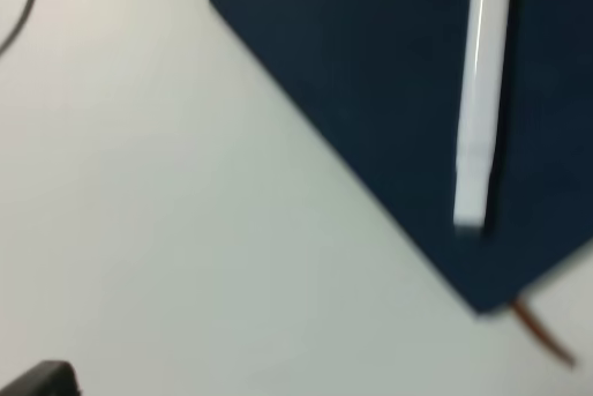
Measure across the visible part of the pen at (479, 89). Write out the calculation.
True size: about 1.6 cm
Opposite edges: (462, 88), (500, 91)
Size in pixels = sqrt((500 - 462)^2 + (91 - 88)^2) = 38 px
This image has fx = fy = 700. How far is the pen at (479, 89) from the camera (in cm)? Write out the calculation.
Depth = focal length * true size / size in pixels = 700 * 1.6 / 38 = 29.5 cm
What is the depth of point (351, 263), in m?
0.35
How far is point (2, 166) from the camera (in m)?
0.36
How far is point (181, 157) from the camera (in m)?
0.35
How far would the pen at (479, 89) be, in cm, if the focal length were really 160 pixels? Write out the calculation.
Depth = focal length * true size / size in pixels = 160 * 1.6 / 38 = 6.7 cm
